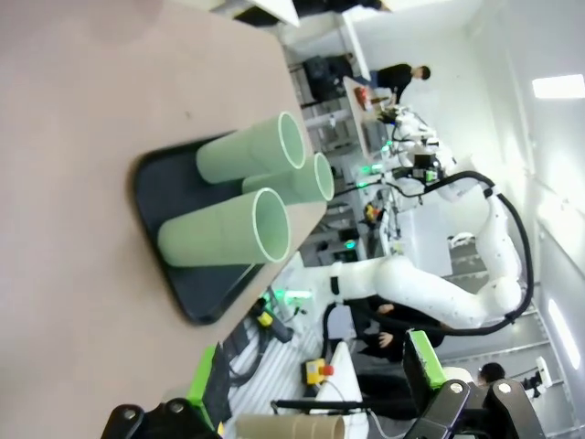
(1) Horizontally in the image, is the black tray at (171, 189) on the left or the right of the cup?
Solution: left
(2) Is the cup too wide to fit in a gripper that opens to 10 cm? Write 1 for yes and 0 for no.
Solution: 0
